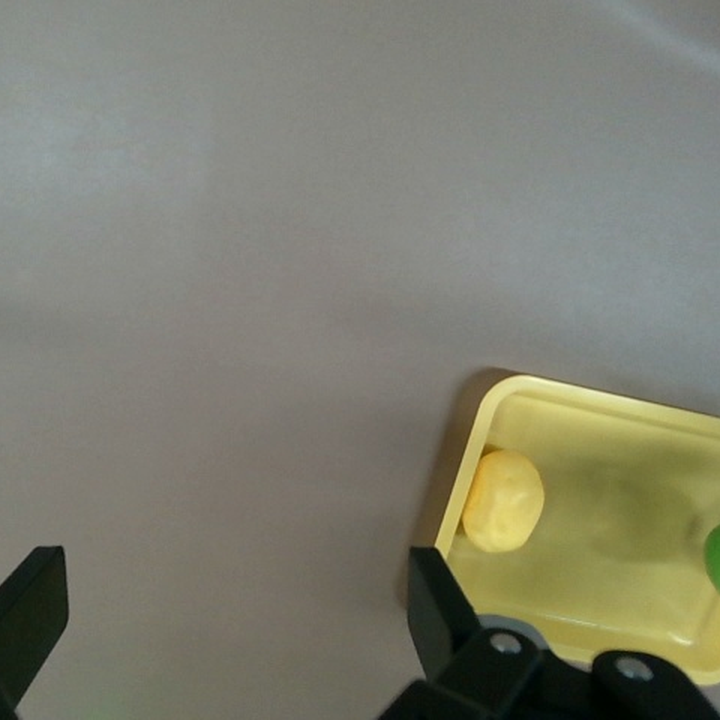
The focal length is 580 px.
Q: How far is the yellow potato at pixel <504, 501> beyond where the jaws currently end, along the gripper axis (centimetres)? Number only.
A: 32.0
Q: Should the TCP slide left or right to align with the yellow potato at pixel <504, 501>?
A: right
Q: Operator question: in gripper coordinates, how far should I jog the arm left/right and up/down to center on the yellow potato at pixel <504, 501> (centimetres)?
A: 20.4 right / 8.1 down
